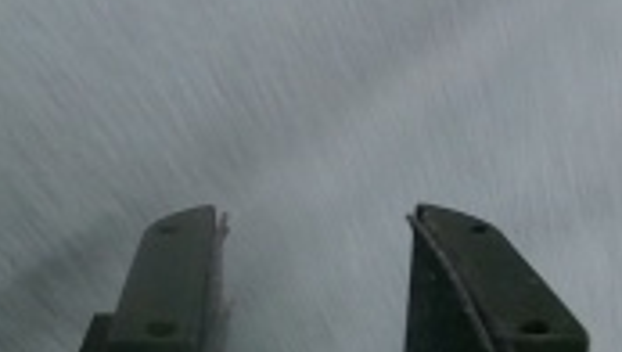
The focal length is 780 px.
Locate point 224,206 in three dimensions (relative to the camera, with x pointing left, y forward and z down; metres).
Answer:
(0.016, 0.145, 0.006)

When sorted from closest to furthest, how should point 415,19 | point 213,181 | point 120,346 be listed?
point 120,346 → point 213,181 → point 415,19

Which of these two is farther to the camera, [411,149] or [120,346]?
[411,149]

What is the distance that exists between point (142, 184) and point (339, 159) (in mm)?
41

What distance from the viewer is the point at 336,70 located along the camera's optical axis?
173 millimetres

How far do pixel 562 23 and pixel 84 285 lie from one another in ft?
0.459

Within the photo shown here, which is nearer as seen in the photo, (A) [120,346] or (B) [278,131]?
(A) [120,346]

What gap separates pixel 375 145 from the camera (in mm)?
165

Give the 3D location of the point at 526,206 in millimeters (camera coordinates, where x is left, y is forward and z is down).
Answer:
(-45, 169, 7)

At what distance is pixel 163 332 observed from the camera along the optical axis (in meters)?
0.075

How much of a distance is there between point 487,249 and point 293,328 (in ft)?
0.169

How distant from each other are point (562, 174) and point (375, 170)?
0.148 ft

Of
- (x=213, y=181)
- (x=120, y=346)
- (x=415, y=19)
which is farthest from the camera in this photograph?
(x=415, y=19)

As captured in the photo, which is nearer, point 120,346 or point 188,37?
point 120,346

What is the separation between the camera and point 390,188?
0.159m

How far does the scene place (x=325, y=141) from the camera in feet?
0.528

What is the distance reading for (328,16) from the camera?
0.181 metres

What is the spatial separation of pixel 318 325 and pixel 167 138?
46mm

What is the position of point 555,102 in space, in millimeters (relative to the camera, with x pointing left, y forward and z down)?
(-56, 189, -17)

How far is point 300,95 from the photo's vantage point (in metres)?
0.166

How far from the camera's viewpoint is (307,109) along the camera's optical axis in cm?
16.4

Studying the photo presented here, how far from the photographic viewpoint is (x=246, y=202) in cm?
14.7
